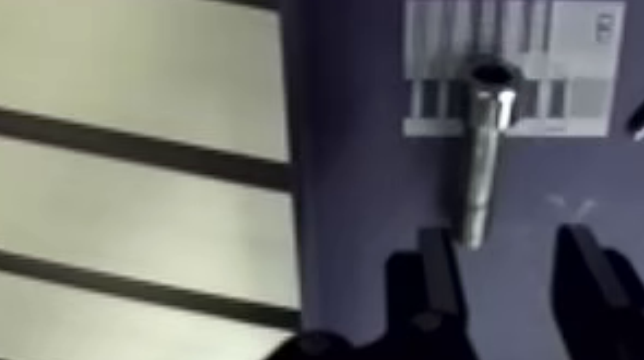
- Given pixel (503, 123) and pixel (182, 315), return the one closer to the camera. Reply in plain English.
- It looks like pixel (503, 123) is nearer.
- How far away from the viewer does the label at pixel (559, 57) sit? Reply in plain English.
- It's roughly 7.3 in from the lens.
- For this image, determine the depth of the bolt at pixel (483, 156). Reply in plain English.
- Depth: 7.5 in.
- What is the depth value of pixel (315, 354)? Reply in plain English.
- About 5.0 in from the camera.
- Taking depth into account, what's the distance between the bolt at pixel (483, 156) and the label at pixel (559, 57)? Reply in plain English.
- I'd say 1.1 in.
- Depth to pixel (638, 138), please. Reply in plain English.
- 7.6 in.
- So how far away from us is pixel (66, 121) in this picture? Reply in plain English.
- It's 8.5 in away.
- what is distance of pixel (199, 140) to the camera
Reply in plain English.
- About 8.3 in from the camera.
